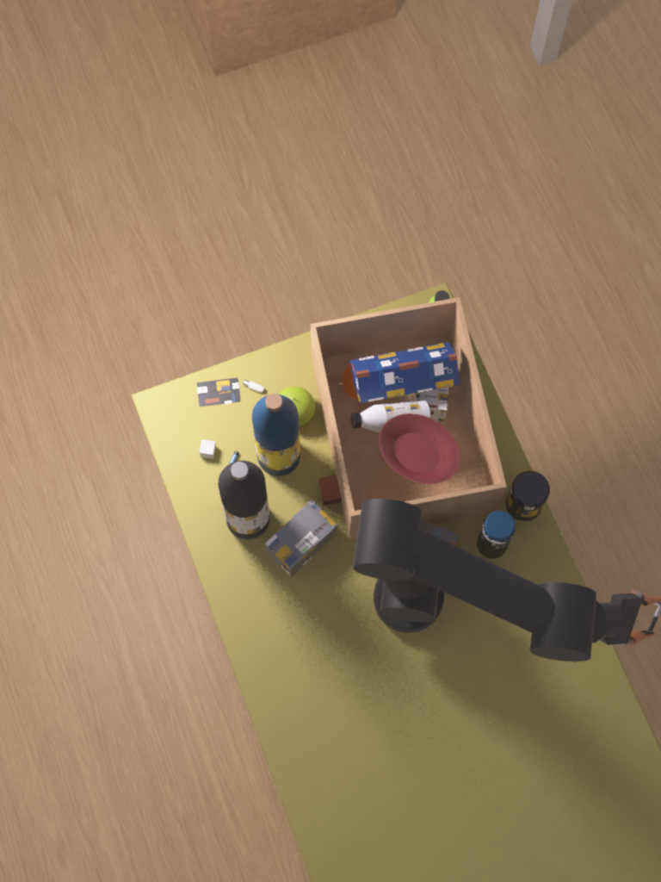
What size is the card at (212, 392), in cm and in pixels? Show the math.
True size ≈ 8.3 cm
Edges: (198, 394), (238, 389)
Apparent size = √((238 − 198)² + (394 − 389)²) = 40 px
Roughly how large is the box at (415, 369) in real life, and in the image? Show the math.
True size ≈ 20.6 cm
Edges: (354, 381), (457, 362)
Apparent size = √((457 − 354)² + (381 − 362)²) = 105 px
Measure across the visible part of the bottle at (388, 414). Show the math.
True size ≈ 15.6 cm
Edges: (352, 425), (427, 403)
Apparent size = √((427 − 352)² + (425 − 403)²) = 78 px
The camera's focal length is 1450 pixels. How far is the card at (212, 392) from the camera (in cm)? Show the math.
Distance from the camera = focal length × true size ÷ apparent size = 1450 × 8.3 ÷ 40 = 300.9 cm
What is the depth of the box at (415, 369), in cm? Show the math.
Distance from the camera = focal length × true size ÷ apparent size = 1450 × 20.6 ÷ 105 = 284.5 cm
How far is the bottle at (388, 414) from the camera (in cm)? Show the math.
Distance from the camera = focal length × true size ÷ apparent size = 1450 × 15.6 ÷ 78 = 290.0 cm
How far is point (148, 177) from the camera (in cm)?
409.1
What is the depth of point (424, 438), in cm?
282.2
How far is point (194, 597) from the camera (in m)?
3.693
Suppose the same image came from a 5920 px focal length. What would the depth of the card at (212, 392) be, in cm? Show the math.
Distance from the camera = focal length × true size ÷ apparent size = 5920 × 8.3 ÷ 40 = 1228.4 cm
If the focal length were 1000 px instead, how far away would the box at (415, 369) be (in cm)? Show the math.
Distance from the camera = focal length × true size ÷ apparent size = 1000 × 20.6 ÷ 105 = 196.2 cm
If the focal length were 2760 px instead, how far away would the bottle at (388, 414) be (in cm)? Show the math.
Distance from the camera = focal length × true size ÷ apparent size = 2760 × 15.6 ÷ 78 = 552.0 cm
